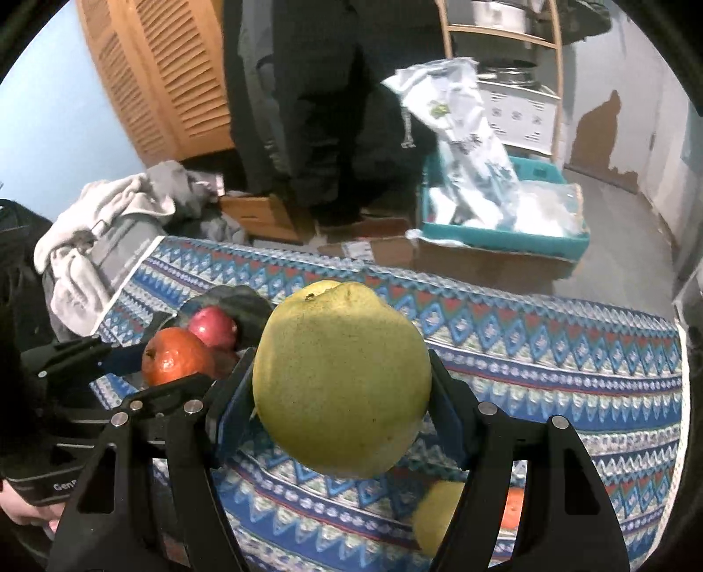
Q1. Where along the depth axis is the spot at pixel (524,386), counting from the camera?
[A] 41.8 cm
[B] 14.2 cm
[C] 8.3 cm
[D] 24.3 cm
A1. D

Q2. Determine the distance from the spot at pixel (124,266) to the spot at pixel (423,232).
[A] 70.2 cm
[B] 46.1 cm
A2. A

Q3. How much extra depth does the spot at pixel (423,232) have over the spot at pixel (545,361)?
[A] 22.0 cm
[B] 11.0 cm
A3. A

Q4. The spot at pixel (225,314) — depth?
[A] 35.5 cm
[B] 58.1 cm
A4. A

